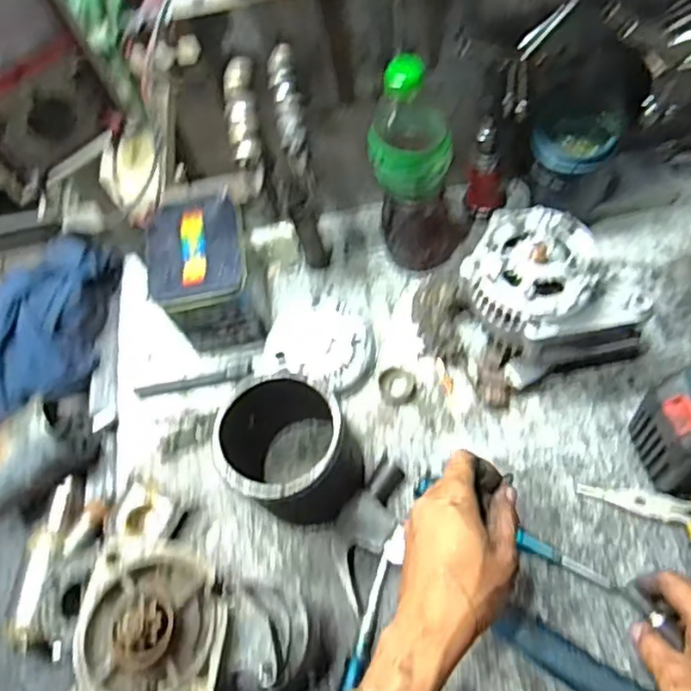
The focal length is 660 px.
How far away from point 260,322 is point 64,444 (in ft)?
0.74

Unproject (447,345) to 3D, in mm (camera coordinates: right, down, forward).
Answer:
(108, -3, 676)

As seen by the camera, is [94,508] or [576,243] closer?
[576,243]

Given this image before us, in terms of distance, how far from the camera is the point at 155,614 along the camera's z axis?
1.600 feet

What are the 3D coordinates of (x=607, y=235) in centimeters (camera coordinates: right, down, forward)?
(31.5, -13.3, 75.0)

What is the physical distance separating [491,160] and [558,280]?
7.65 inches

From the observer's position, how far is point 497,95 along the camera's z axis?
631 mm

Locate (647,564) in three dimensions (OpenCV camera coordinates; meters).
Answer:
(0.275, 0.195, 0.595)

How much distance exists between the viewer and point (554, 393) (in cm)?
67.3

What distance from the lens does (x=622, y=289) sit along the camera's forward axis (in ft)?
1.95

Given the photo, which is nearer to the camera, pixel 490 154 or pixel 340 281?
pixel 490 154

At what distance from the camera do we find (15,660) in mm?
675

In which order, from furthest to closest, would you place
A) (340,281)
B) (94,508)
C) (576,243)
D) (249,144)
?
(340,281), (94,508), (576,243), (249,144)

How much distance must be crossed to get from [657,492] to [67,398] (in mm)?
573

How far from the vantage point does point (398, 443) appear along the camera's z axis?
679 mm

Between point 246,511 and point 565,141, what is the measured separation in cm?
52.7

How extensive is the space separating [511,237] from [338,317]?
210mm

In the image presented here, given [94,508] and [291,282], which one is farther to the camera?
[291,282]

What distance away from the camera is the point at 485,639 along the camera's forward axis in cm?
59.3

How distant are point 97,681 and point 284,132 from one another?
1.389ft

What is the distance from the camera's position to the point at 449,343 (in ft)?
2.22

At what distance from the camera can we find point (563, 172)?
0.65 metres

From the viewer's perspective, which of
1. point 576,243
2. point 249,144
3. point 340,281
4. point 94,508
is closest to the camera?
point 249,144
